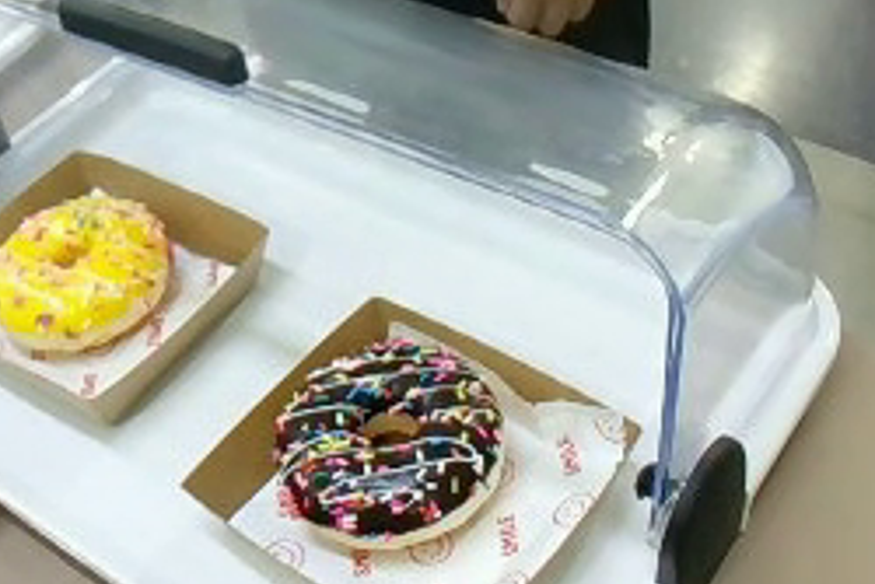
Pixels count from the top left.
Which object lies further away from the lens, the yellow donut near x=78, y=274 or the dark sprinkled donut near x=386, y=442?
yellow donut
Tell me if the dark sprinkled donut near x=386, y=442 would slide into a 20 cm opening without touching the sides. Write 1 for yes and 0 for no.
1
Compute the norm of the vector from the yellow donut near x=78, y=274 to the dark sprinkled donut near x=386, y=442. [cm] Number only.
18.9
